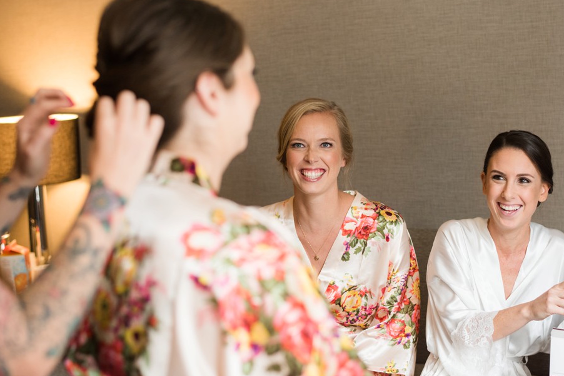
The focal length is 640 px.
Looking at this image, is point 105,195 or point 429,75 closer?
point 105,195

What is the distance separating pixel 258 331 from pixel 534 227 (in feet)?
6.24

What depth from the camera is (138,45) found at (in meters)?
0.79

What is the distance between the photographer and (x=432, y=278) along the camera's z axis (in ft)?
7.58

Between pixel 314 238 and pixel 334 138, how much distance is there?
40cm

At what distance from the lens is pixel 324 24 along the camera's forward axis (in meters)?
3.03

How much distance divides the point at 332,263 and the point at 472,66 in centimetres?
109

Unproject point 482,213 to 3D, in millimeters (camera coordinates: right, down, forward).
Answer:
(892, 116, 2836)

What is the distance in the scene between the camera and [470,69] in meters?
2.77

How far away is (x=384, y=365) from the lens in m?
2.21

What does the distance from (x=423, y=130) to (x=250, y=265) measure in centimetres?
230

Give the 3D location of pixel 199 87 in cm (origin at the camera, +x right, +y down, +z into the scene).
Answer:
(-11, -13, 82)

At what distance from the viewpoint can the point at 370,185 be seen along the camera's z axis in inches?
120

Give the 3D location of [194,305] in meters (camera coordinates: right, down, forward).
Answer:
(-0.10, 0.13, 0.71)

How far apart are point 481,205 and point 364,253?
0.75 metres

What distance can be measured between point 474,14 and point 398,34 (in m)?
0.34

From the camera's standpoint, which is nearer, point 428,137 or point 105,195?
point 105,195

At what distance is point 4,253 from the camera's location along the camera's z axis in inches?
122

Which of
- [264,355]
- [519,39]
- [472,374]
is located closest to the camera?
[264,355]

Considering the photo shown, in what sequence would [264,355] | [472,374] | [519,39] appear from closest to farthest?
[264,355] < [472,374] < [519,39]

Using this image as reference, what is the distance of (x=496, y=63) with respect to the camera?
272cm

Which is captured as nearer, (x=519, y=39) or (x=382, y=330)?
(x=382, y=330)

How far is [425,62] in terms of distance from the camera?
112 inches
